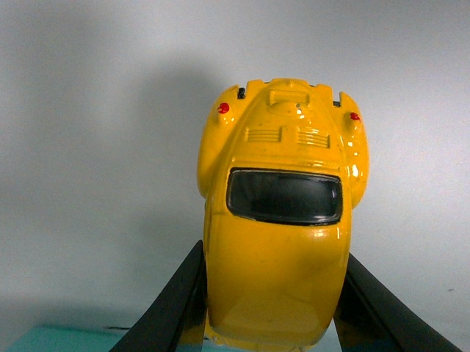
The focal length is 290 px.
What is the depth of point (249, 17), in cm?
14.3
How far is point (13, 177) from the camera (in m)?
0.172
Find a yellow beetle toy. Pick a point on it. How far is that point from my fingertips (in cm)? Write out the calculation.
Where the fingertips would meet: pixel (260, 241), depth ≈ 10.2 cm
Yellow beetle toy: pixel (283, 213), depth ≈ 6.9 cm
Forward = object depth − fingertip depth = 6.9 − 10.2 = -3.3 cm
Right of the fingertips ≈ 0.2 cm
Down from the fingertips ≈ -1.4 cm
Distance = √(forward² + right² + down²) = √((-3.3)² + 0.2² + (-1.4)²) = 3.6 cm
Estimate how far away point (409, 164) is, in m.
0.156
